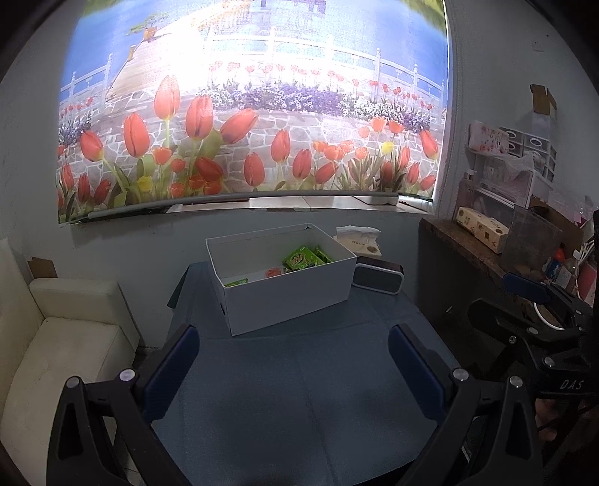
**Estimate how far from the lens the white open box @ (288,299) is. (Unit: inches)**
roughly 17.5 in

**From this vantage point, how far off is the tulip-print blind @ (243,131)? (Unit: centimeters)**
roughly 56.1 cm

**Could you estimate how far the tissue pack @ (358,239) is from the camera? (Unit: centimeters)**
roughly 62.3 cm

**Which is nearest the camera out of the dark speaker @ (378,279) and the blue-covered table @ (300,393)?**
the blue-covered table

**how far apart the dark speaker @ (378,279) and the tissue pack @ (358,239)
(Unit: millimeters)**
roughly 128 mm

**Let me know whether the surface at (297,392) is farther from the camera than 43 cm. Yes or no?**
no

